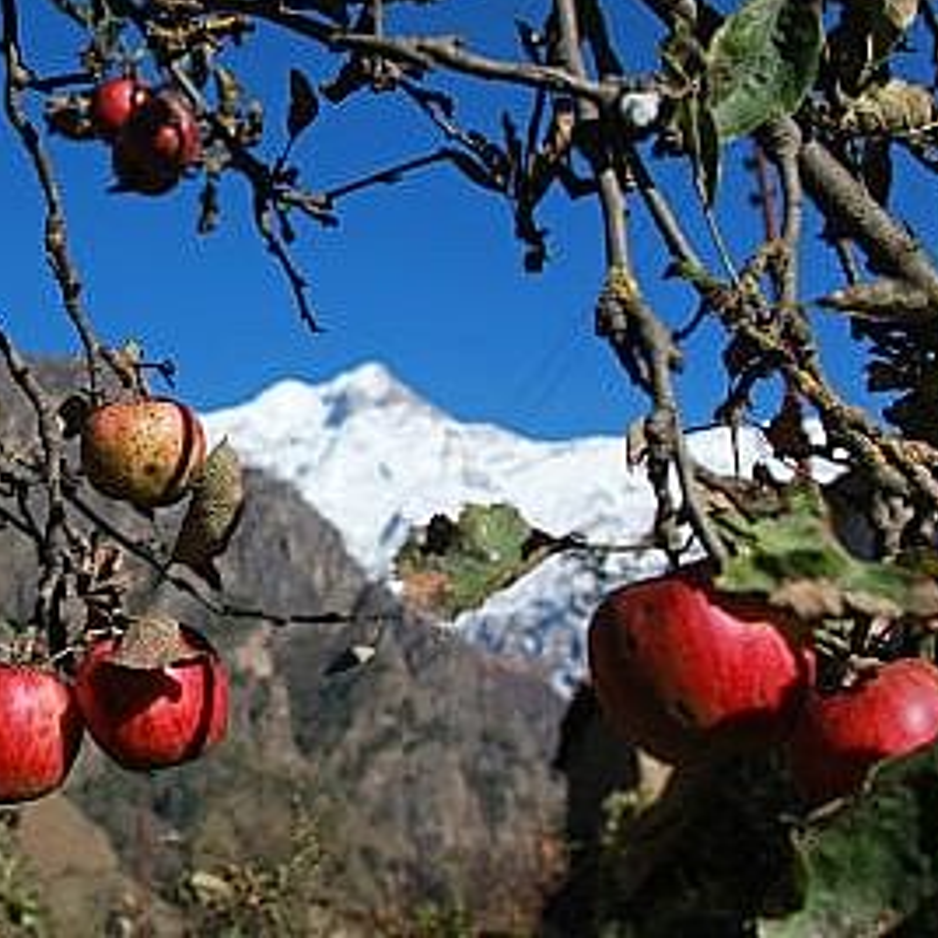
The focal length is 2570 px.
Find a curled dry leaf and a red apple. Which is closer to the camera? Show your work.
Curled dry leaf: pixel (211, 516), depth ≈ 106.3 cm
Red apple: pixel (694, 670), depth ≈ 84.4 cm
Compare the depths: 84.4 < 106.3
Answer: red apple
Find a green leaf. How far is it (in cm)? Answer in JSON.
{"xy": [817, 568], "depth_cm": 67.8}
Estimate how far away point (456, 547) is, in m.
0.83
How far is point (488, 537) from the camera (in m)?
0.83
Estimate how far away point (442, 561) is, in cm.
82.7
